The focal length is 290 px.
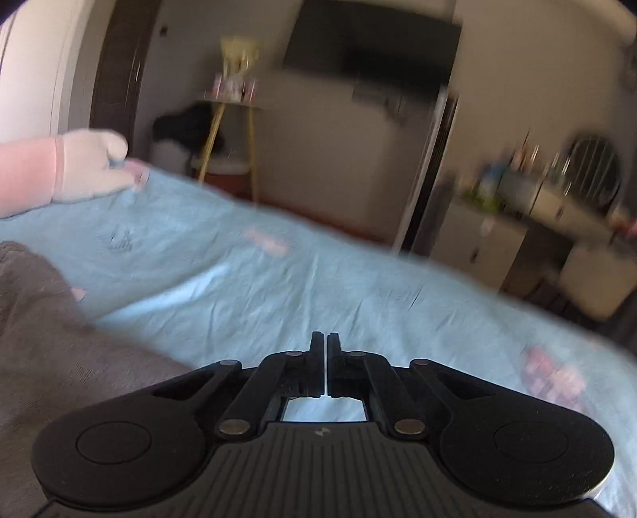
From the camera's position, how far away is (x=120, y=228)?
349mm

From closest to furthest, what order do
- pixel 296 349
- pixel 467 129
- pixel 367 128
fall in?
pixel 296 349 < pixel 467 129 < pixel 367 128

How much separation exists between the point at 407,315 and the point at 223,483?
1.034 ft

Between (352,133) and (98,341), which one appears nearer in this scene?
(98,341)

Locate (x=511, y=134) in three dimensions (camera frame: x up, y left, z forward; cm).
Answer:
(71.8, -101.8, 124.0)

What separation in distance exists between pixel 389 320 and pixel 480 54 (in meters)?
1.661

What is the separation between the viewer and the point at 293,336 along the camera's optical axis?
0.851 feet

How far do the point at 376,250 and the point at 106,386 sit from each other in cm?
41.6

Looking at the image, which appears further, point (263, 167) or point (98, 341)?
point (263, 167)

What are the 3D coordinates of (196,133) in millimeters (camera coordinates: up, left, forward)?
(845, 793, 1620)

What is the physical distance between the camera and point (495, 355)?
0.967 feet

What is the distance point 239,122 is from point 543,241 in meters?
1.919

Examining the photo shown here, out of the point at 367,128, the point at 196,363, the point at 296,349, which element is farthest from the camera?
the point at 367,128

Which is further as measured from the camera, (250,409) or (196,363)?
(196,363)

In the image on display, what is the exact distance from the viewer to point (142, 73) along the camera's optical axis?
1782 mm

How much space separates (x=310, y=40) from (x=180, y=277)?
5.662 feet

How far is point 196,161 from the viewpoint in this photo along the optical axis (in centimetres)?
161.6

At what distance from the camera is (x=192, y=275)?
30.1cm

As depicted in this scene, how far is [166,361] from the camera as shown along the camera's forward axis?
0.173m

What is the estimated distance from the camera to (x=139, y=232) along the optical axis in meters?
0.354

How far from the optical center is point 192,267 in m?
0.313

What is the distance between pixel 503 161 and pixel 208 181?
1.684m

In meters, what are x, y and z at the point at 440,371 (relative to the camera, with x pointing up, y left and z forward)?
(-0.031, -0.036, 0.081)
